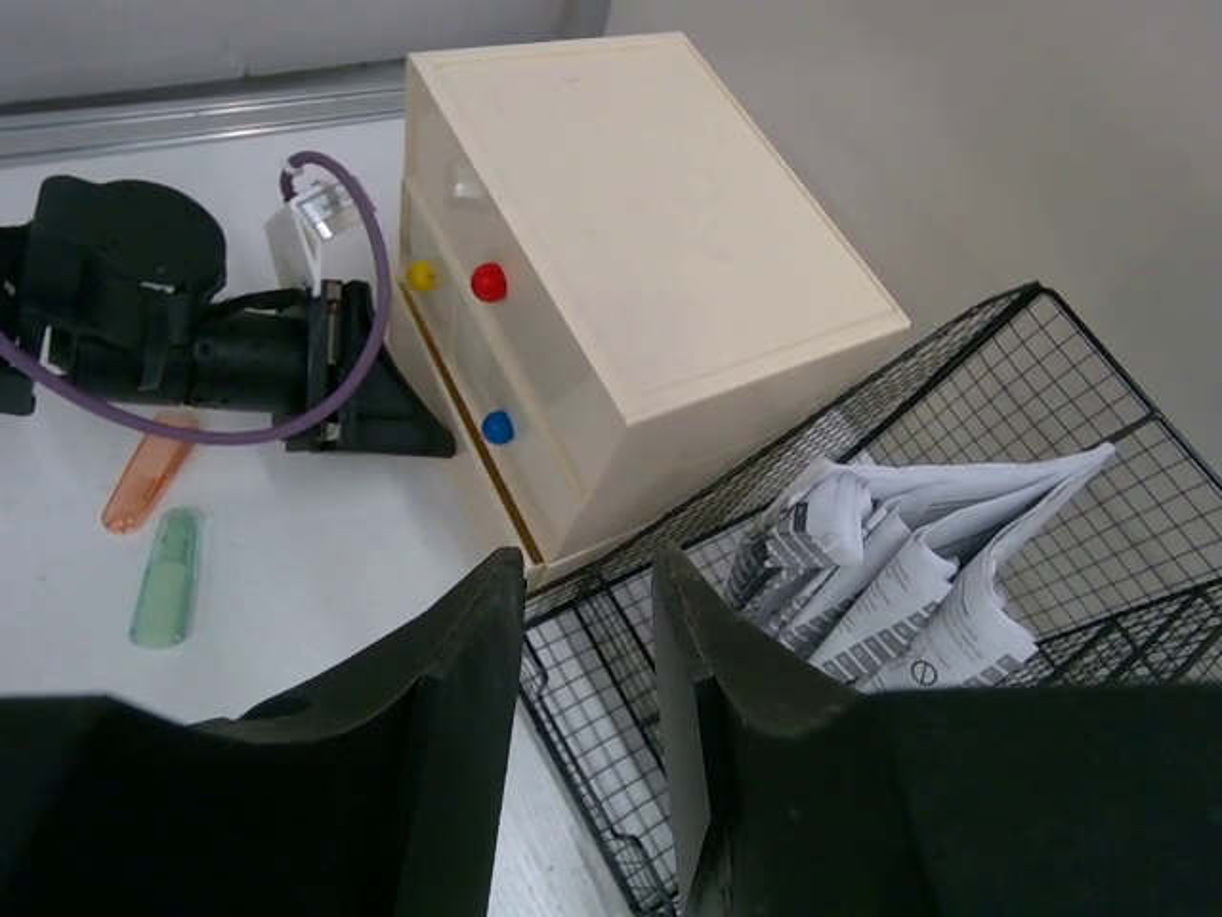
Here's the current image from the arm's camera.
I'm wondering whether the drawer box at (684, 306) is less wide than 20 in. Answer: Yes
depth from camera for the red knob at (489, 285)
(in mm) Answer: 359 mm
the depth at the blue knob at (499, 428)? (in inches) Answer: 16.3 in
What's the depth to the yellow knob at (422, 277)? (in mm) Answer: 452 mm
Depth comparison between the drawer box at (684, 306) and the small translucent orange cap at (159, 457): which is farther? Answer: The small translucent orange cap
